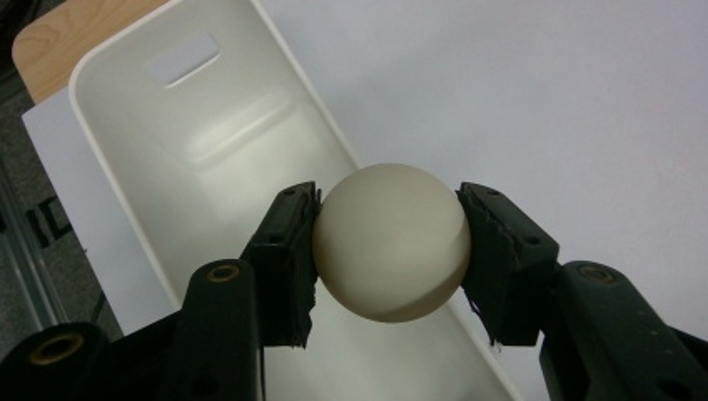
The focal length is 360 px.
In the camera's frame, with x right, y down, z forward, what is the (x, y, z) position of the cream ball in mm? (8, 10, 86)
